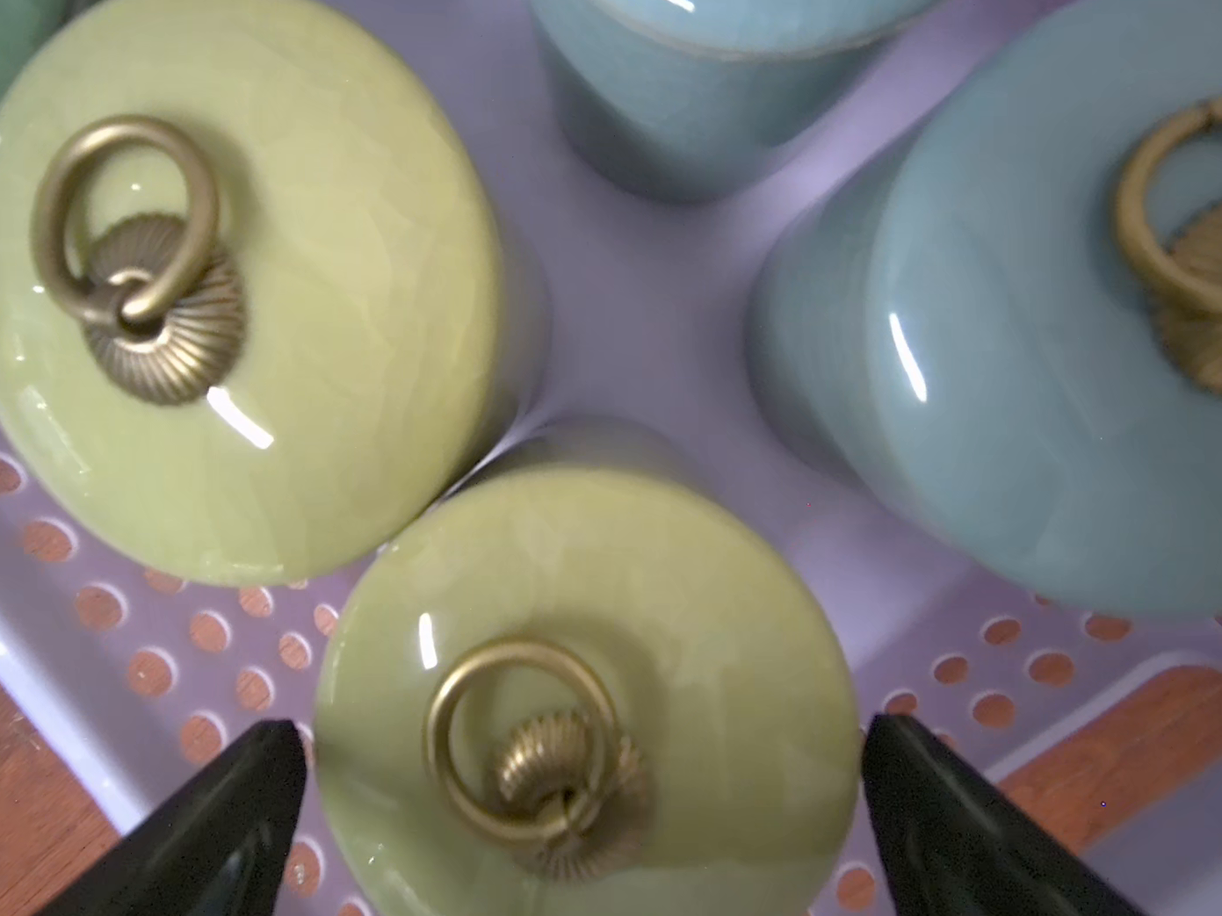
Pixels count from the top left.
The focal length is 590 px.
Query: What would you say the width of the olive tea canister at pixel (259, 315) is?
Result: 7.3 centimetres wide.
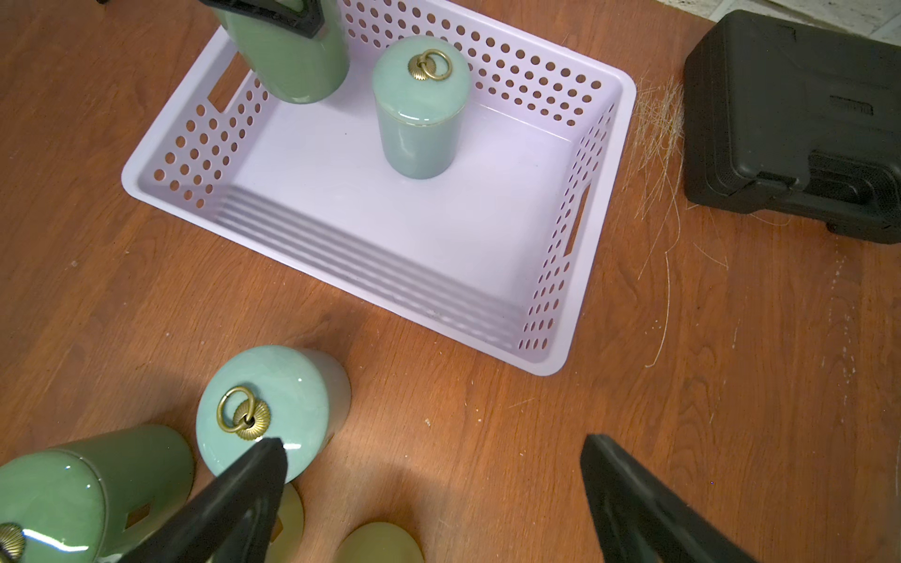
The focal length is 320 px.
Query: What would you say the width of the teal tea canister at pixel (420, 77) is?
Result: 7.3 centimetres wide.
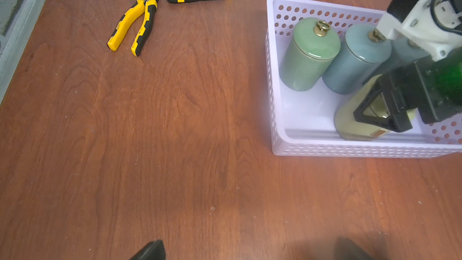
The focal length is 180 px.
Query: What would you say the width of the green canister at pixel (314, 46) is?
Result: 7.2 centimetres wide.
